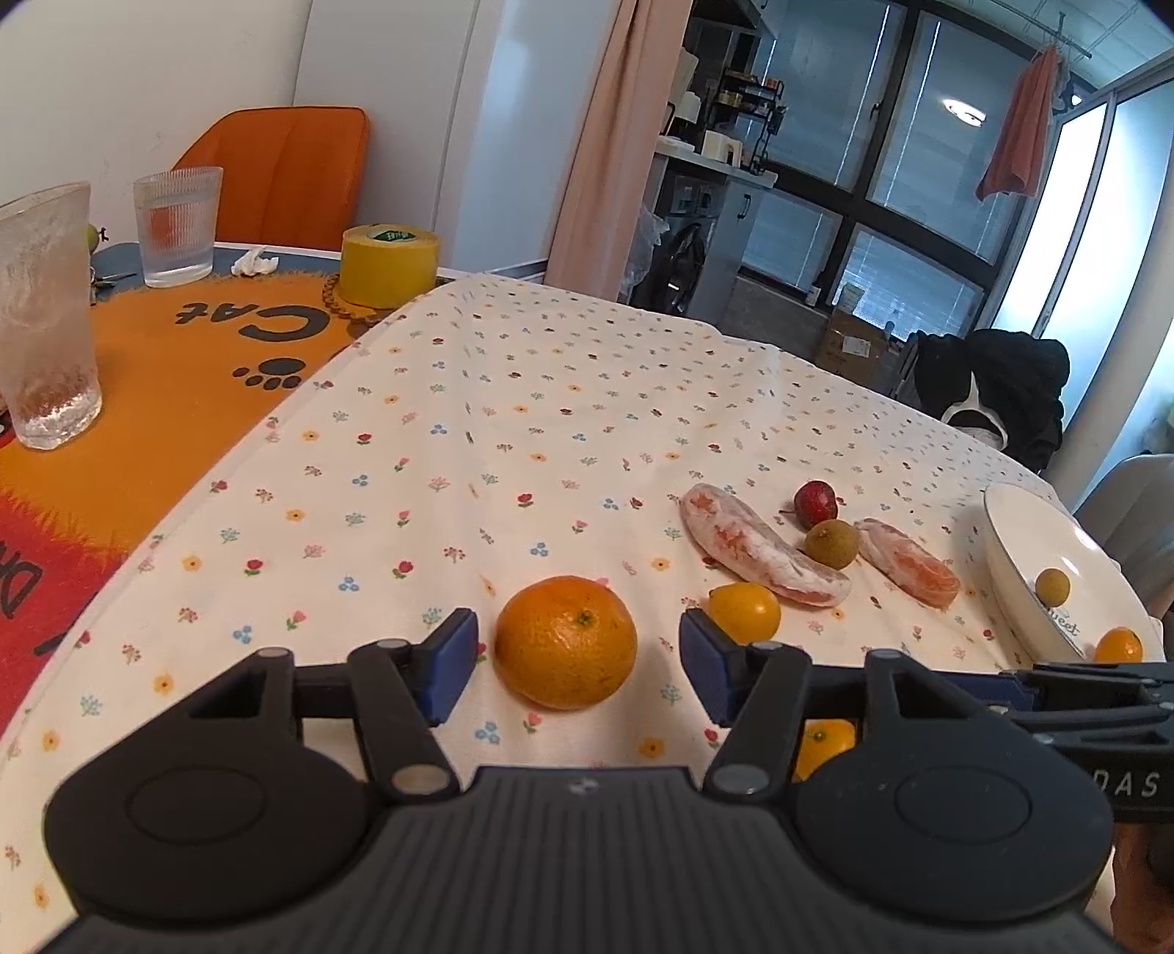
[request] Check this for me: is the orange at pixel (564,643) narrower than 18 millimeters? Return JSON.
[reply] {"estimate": false}
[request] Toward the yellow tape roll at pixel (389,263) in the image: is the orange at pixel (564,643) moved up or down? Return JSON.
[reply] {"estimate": "up"}
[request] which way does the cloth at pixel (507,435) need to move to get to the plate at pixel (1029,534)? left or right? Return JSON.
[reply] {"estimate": "right"}
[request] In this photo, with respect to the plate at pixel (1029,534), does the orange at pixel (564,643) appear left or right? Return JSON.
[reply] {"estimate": "left"}
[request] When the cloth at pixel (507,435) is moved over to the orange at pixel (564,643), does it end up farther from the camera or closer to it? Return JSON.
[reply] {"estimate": "closer"}
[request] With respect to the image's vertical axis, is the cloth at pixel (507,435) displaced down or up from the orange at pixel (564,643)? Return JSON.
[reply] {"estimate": "up"}
